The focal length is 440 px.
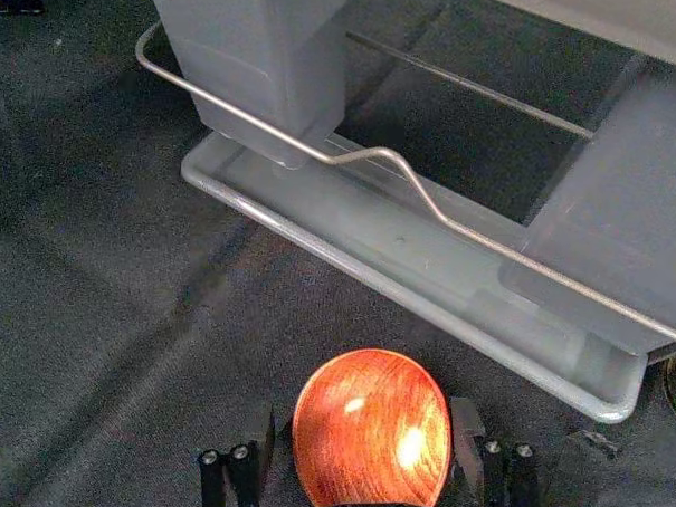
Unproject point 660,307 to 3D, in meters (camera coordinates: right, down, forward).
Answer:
(0.095, 0.016, 0.130)

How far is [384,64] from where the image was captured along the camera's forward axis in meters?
0.289

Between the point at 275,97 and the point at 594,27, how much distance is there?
106 millimetres

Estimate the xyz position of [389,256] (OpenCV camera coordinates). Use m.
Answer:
(0.025, 0.001, 0.217)

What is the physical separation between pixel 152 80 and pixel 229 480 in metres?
0.249

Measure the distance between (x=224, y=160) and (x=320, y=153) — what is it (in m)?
0.106

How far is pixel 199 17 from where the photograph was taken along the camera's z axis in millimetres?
146

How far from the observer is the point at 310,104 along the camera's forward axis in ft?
0.557

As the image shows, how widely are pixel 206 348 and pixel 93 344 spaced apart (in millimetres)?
54

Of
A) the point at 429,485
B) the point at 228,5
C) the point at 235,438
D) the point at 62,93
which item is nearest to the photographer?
the point at 228,5

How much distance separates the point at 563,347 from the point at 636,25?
154 mm

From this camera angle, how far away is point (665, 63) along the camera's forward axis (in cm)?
8.3

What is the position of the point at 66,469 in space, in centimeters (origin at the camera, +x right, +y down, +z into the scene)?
(-11.5, 9.1, 18.3)

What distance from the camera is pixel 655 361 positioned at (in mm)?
181

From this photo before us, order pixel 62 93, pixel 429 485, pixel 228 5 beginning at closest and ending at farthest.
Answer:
pixel 228 5
pixel 429 485
pixel 62 93

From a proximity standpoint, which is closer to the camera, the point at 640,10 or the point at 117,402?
the point at 640,10

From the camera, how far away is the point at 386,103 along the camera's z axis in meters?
0.275

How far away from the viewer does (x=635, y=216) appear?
4.38 inches

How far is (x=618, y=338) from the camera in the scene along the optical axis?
156 mm

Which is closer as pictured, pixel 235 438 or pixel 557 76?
pixel 235 438

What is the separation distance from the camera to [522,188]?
0.248 metres

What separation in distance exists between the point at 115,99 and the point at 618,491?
331 mm
